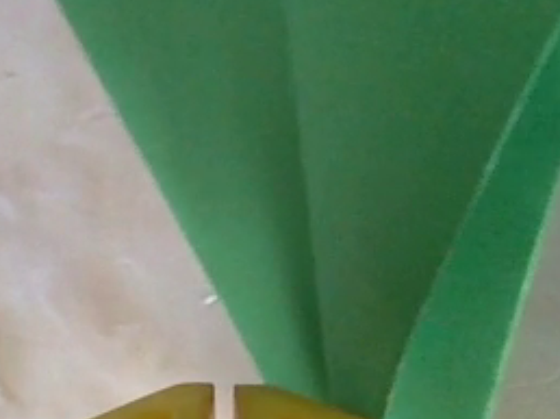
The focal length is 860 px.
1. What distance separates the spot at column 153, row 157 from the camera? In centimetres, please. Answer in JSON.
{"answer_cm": 10.4}
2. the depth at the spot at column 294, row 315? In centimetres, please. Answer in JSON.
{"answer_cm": 9.7}
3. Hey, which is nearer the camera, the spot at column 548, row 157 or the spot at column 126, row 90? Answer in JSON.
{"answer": "spot at column 548, row 157"}
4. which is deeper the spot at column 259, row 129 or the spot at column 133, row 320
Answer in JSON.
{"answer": "spot at column 133, row 320"}
